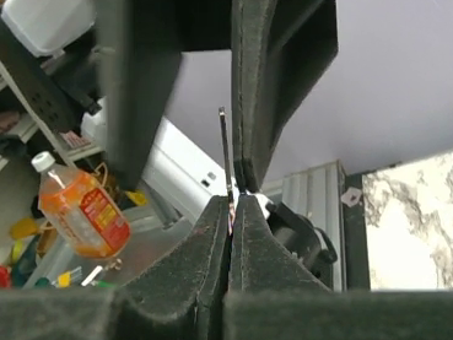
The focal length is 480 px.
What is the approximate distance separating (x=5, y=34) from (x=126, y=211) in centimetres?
57.1

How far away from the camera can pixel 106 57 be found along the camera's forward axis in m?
0.131

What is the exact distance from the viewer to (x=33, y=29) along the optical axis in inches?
15.80

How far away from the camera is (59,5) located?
36.1 centimetres

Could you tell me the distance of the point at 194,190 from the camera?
45.8 centimetres

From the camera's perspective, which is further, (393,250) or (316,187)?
(316,187)

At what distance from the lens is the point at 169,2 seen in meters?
0.157

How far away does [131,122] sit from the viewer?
129mm

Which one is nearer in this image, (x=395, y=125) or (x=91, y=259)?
(x=395, y=125)

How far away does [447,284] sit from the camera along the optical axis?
1.626 ft

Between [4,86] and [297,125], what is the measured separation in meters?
2.215

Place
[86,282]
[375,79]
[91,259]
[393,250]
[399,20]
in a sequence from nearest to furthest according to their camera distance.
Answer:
1. [393,250]
2. [399,20]
3. [375,79]
4. [86,282]
5. [91,259]

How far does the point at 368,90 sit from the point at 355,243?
22.2 cm

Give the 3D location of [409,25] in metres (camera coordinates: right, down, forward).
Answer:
(0.240, -0.190, 0.609)

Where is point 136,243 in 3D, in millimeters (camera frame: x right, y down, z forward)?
(-152, 125, 841)

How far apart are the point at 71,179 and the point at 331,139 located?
16.35 inches

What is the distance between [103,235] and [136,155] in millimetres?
707

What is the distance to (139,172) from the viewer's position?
13.2 cm

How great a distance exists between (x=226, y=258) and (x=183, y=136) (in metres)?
0.380

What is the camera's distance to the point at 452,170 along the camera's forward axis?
62.4cm

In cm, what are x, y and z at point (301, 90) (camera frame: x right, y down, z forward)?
(2.4, -2.6, 15.5)

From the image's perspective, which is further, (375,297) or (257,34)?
(257,34)

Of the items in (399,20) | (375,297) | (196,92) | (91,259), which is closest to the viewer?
(375,297)
